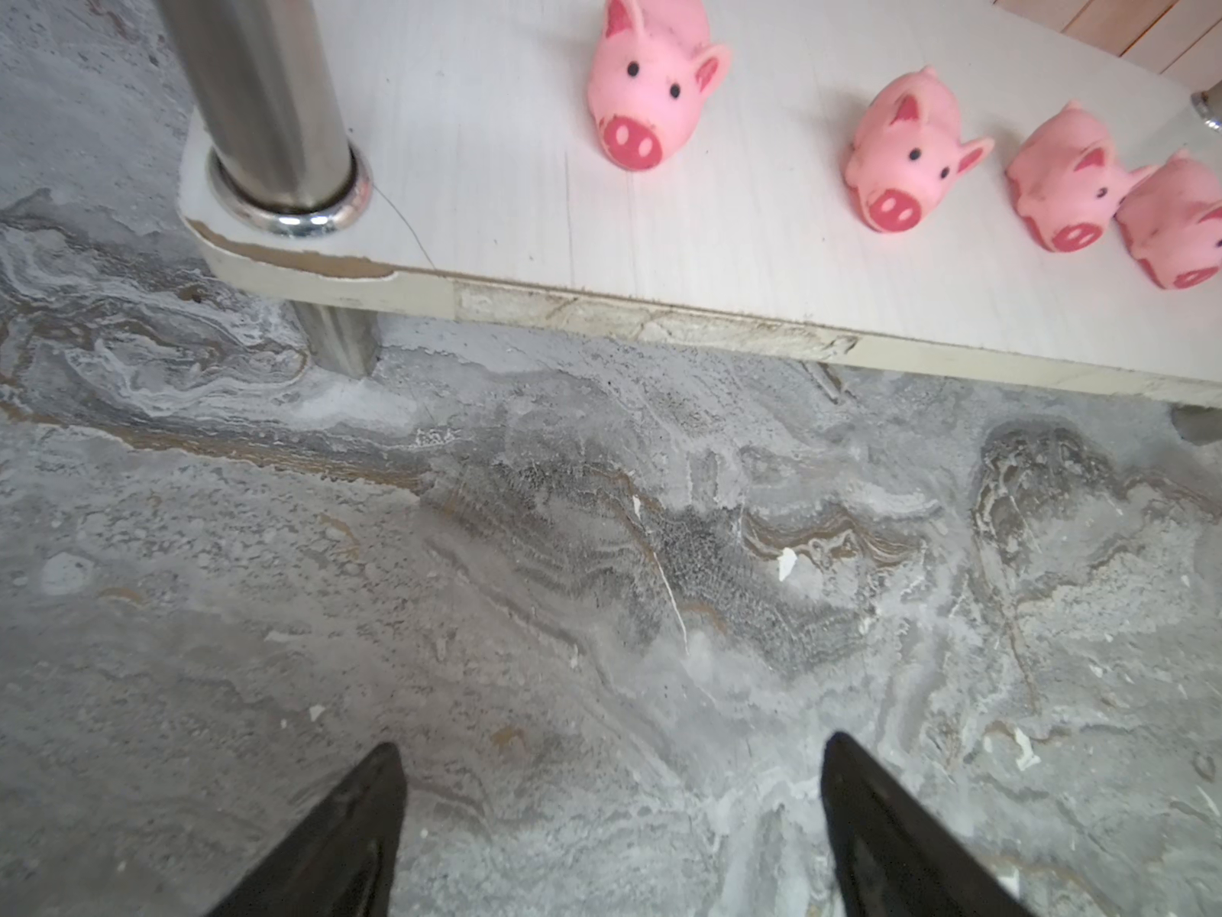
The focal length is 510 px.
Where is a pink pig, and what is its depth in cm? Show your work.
Position in the image: (661, 68)
Edge pixels: (592, 68), (709, 96)
Size in pixels = √((709 − 592)² + (96 − 68)²) = 120 px
True size ≈ 3.0 cm
Distance from the camera = focal length × true size / size in pixels = 510 × 3.0 / 120 = 12.8 cm
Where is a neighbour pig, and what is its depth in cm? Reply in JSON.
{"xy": [1180, 221], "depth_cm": 19.9}
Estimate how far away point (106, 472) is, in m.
0.140
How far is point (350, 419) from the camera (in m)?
0.163
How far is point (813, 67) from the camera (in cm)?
18.7
